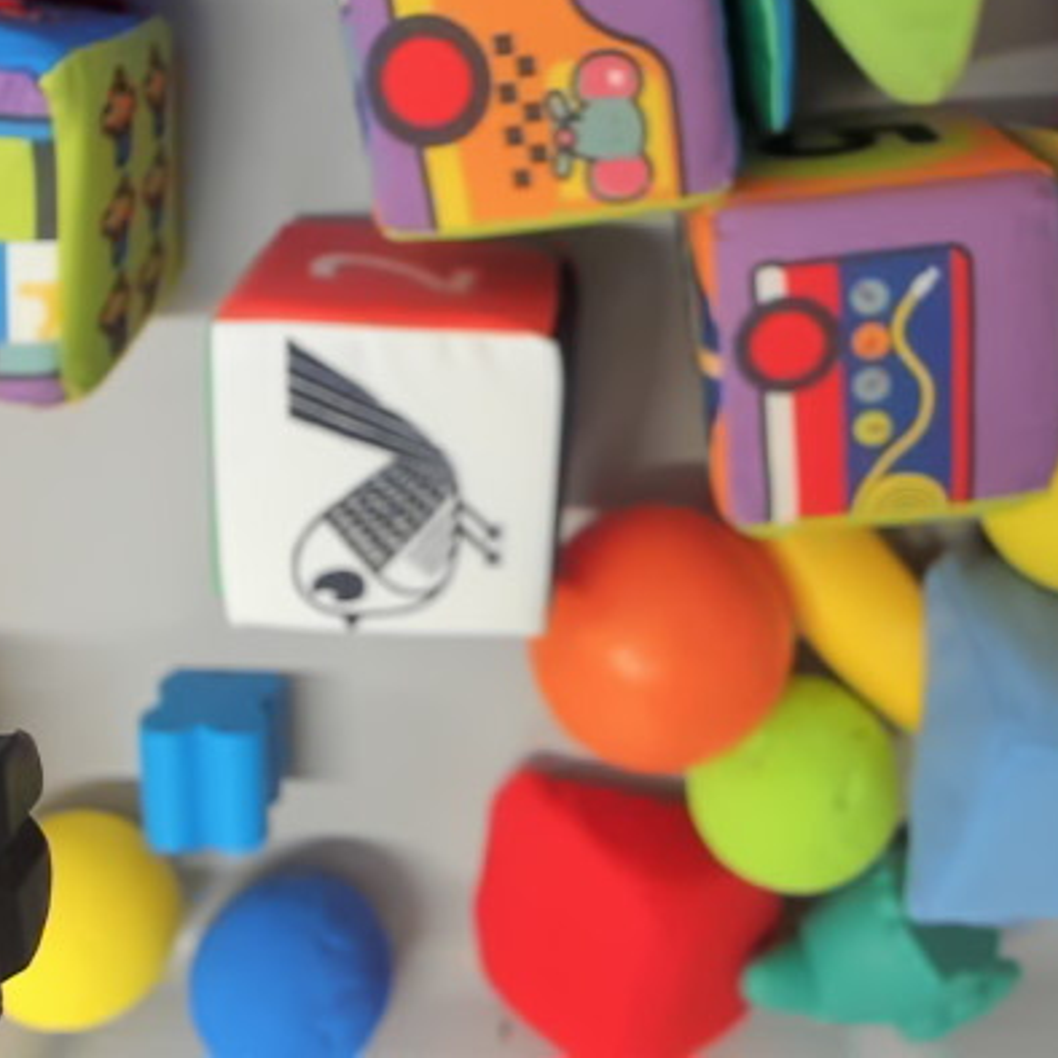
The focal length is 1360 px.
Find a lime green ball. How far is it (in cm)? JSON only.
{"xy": [796, 785], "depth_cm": 37.3}
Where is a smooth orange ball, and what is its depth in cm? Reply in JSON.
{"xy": [661, 637], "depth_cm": 34.4}
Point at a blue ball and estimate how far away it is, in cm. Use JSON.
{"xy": [288, 965], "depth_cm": 40.4}
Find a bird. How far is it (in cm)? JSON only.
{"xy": [388, 441], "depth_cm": 30.8}
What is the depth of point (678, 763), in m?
0.361
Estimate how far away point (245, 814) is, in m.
0.396
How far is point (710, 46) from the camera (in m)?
0.274
